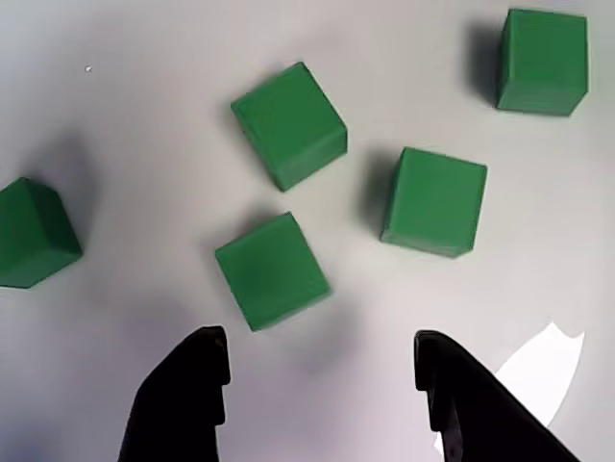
The z-distance from the camera to pixel x=530, y=298 is 0.14 m.
Relative to the camera, pixel x=498, y=149 sits at a depth of 0.14 m.
Pixel x=528, y=161 appears at a camera distance of 0.14 m.
Comparing how far pixel x=566, y=140 and pixel x=426, y=233 are from the camera, the nearer is pixel x=426, y=233.
The depth at pixel x=367, y=213 is 0.14 m.
